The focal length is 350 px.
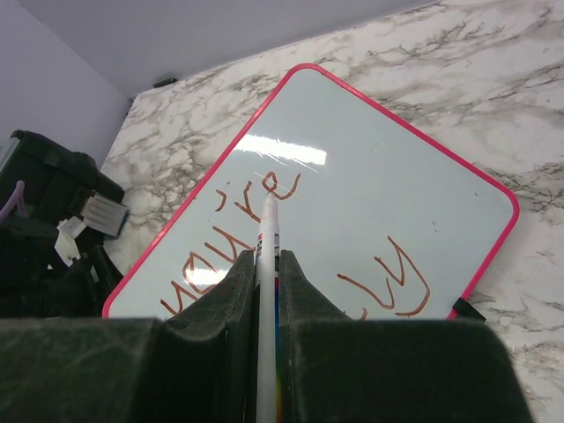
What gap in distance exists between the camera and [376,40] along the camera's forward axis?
0.598 metres

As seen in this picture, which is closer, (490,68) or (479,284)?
(479,284)

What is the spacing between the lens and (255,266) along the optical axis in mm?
134

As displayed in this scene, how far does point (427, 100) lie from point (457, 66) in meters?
0.067

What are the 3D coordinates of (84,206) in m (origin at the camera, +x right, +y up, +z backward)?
(-0.366, 0.012, -0.627)

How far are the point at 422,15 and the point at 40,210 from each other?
28.17 inches

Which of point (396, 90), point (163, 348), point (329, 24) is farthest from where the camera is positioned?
point (329, 24)

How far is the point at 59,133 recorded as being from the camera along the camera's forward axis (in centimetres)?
80.9

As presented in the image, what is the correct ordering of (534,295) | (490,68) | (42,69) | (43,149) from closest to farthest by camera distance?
(534,295)
(490,68)
(43,149)
(42,69)

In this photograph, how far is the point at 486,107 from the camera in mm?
440

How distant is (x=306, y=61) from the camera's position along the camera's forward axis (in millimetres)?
660

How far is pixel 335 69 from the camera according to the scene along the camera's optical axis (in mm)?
610

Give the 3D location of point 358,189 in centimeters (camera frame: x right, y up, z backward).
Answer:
(7.5, 2.5, -35.0)

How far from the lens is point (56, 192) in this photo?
59.6cm

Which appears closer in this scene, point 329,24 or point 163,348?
point 163,348

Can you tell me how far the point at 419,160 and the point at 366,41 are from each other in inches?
14.05

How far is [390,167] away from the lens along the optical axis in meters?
0.352

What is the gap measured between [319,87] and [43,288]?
1.293ft

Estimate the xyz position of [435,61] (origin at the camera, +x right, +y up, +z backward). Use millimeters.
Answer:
(227, 229, -515)

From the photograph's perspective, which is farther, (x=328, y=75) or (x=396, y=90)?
(x=396, y=90)

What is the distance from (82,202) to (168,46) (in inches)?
16.19

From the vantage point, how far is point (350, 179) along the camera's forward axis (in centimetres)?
35.2

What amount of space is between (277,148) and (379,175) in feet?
0.356
